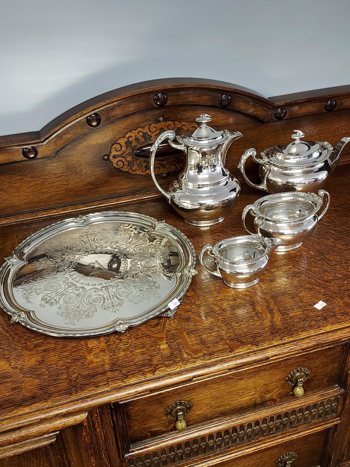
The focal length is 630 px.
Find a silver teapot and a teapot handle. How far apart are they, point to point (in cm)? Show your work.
Silver teapot: at (200, 174), depth: about 133.3 cm
Teapot handle: at (152, 157), depth: about 133.0 cm
Gap across the image: about 10.8 cm
Depth gap = 133.3 - 133.0 = 0.3 cm
Distance = sqrt(gap across the image^2 + depth gap^2) = sqrt(10.8^2 + 0.3^2) = 10.8 cm
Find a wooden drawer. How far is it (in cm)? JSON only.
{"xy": [233, 393], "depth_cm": 116.3}
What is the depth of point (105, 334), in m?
1.125
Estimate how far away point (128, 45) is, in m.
1.378
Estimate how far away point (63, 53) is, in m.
1.350
